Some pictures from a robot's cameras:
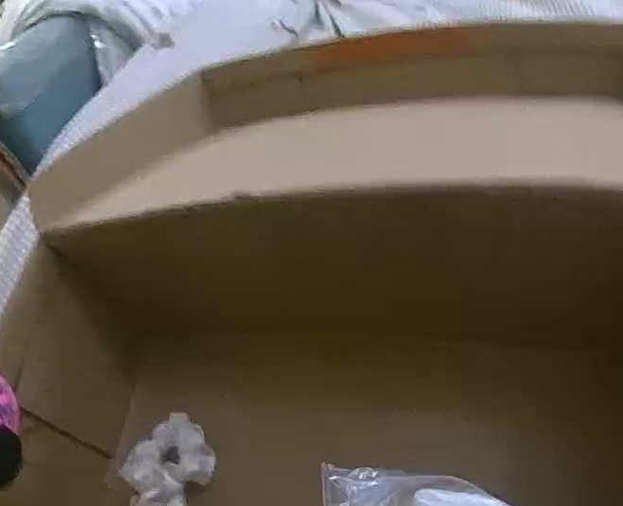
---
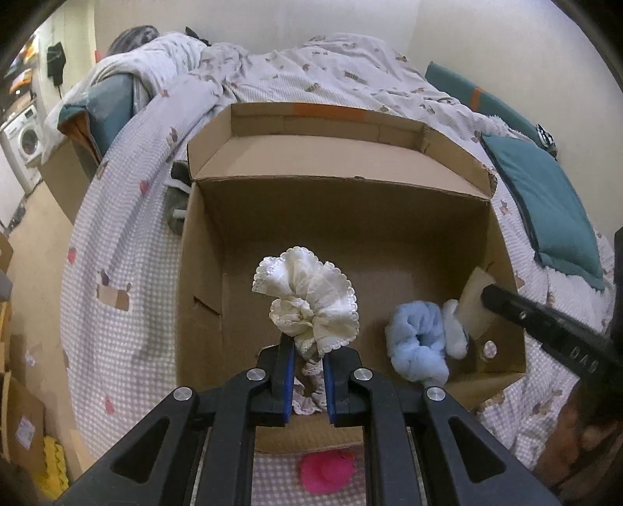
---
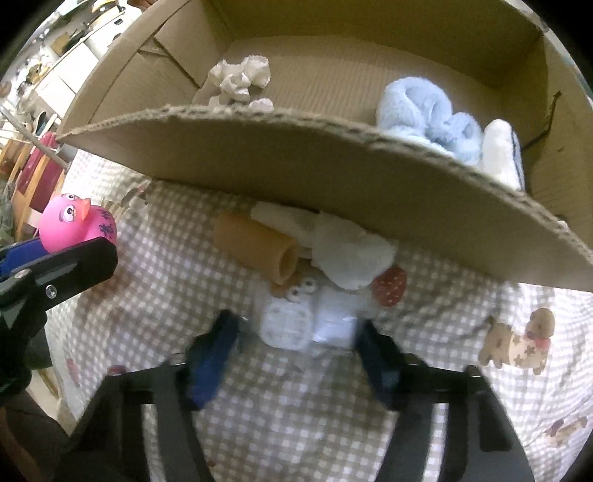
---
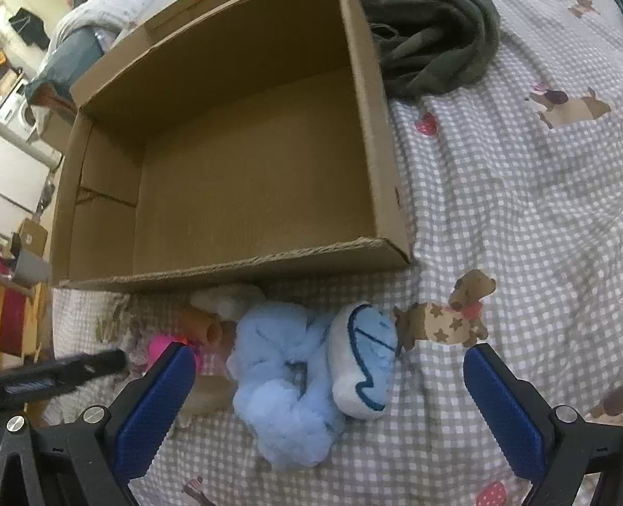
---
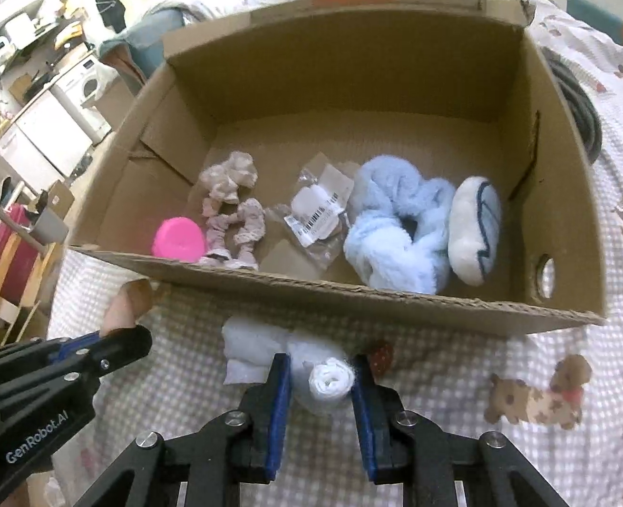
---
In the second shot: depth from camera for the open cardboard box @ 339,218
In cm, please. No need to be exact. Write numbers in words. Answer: Twenty-two centimetres
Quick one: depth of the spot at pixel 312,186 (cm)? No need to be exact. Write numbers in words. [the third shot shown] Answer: Seven centimetres
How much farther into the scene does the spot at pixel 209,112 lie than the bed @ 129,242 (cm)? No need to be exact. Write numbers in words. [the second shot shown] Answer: Twenty-three centimetres
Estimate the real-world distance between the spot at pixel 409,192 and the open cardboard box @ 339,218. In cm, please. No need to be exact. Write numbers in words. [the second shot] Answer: Seven centimetres
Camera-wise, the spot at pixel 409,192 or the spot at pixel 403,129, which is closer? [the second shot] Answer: The spot at pixel 409,192
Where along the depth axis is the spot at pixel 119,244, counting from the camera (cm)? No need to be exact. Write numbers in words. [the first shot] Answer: Twenty-six centimetres
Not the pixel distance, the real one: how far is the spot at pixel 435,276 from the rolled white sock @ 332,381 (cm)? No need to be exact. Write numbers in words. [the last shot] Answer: Eight centimetres
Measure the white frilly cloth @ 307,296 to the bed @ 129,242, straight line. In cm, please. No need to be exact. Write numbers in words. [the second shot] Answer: Twenty-nine centimetres
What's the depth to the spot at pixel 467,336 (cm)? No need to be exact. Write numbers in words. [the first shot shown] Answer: Twenty-six centimetres
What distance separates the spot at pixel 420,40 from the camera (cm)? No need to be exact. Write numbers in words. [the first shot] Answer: Thirty-four centimetres
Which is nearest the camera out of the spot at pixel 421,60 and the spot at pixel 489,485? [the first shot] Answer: The spot at pixel 489,485
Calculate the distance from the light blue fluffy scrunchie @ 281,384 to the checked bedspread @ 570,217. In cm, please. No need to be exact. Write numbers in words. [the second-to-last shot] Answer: Twenty-one centimetres
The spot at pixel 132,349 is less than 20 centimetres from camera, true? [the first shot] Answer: Nope
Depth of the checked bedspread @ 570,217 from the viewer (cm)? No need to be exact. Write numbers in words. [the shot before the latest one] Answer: Sixteen centimetres
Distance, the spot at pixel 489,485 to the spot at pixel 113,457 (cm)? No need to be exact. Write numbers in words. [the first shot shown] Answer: Twenty-one centimetres
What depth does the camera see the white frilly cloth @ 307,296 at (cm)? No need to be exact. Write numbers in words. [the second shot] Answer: Nine centimetres
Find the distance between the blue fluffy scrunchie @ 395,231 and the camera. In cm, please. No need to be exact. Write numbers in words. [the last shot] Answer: Fifteen centimetres
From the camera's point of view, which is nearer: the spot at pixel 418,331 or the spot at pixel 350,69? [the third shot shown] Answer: The spot at pixel 418,331
